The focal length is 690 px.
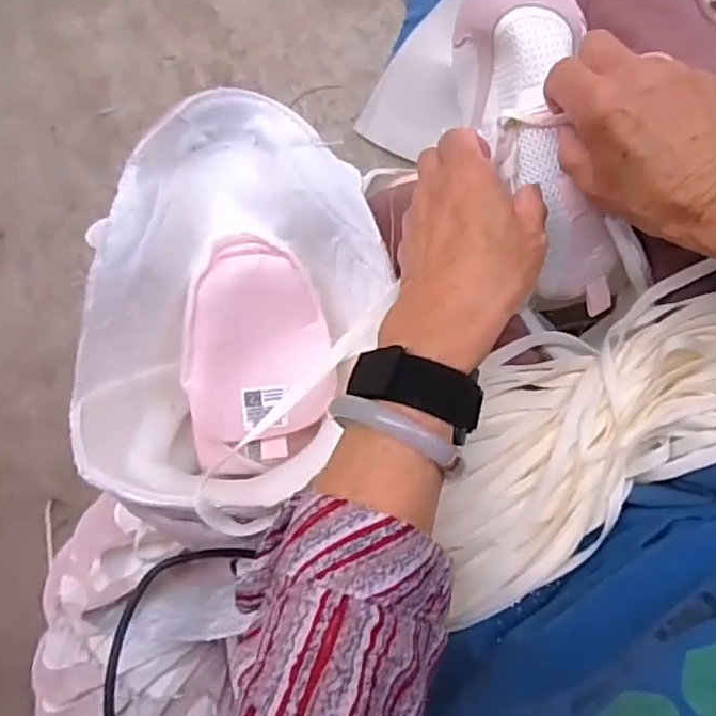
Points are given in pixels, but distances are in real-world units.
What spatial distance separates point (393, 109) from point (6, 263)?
0.522 metres

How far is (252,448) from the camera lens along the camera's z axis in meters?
0.449

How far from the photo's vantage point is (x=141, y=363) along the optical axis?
1.336ft

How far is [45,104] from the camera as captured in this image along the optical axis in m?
0.895

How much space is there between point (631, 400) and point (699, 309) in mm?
68

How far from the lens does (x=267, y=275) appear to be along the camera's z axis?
0.403 metres

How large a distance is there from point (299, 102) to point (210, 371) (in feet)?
1.682

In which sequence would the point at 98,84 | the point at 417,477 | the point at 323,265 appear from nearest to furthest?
1. the point at 417,477
2. the point at 323,265
3. the point at 98,84

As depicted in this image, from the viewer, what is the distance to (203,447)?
0.436 metres

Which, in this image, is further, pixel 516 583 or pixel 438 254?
pixel 516 583

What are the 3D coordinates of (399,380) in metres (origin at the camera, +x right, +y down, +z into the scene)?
(0.018, 0.008, 0.288)

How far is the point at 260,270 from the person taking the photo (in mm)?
401

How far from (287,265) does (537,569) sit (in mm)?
220

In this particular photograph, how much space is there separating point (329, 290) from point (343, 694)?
227 mm

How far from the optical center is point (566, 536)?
0.376 m

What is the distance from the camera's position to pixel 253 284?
0.403m

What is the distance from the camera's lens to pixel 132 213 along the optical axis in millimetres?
363

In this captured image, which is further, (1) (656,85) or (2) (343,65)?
(2) (343,65)

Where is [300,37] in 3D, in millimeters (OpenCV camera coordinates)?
(-65, -377, 793)

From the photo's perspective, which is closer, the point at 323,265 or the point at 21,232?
the point at 323,265

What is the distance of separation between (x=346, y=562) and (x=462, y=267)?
0.433ft

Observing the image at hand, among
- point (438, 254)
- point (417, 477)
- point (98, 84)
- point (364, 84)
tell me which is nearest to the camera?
point (417, 477)

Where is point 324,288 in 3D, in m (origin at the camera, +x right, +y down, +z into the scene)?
(-0.018, -0.043, 0.419)
